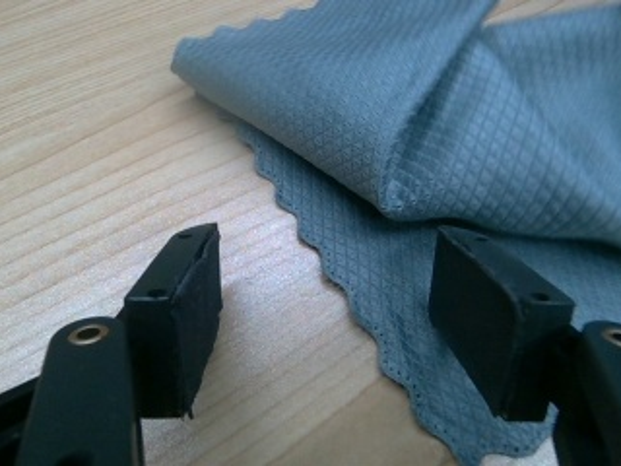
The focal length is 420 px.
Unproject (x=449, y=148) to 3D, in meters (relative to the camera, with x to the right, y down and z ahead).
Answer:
(0.029, -0.018, 0.090)

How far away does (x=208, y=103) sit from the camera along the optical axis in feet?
0.473

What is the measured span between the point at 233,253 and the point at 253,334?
24mm

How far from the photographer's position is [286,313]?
0.107m

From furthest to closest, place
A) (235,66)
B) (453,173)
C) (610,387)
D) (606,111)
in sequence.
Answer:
(606,111) → (235,66) → (453,173) → (610,387)

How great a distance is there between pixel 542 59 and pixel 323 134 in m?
0.085

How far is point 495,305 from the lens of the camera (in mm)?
73

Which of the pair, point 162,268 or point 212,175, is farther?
point 212,175

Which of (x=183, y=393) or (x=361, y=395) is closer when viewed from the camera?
(x=183, y=393)

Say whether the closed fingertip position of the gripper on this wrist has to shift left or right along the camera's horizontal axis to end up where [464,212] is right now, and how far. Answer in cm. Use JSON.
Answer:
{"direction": "right", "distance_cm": 3.0}

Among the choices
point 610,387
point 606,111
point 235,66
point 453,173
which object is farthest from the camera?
point 606,111

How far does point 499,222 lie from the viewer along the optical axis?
0.095 meters

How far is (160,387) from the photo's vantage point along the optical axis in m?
0.067

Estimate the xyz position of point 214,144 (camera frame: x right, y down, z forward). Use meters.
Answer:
(-0.031, -0.029, 0.135)

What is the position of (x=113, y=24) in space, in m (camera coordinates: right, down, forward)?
(-0.080, -0.084, 0.165)

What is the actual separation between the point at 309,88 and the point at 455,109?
0.108 ft

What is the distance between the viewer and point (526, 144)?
0.094 metres

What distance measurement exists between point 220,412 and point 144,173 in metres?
0.074

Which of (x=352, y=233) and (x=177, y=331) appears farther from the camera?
(x=352, y=233)

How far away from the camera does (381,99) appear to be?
0.302ft

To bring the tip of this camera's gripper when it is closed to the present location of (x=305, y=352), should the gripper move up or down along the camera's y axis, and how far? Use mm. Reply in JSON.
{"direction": "down", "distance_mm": 21}

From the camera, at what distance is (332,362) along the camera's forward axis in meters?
0.102

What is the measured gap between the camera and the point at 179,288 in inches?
2.66

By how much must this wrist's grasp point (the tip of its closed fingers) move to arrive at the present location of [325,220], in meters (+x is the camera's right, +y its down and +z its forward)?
(0.001, -0.011, 0.007)

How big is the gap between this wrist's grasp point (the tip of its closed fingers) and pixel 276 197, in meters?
0.025

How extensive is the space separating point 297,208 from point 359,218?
18 millimetres

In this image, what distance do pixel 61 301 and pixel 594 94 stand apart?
17.2 cm
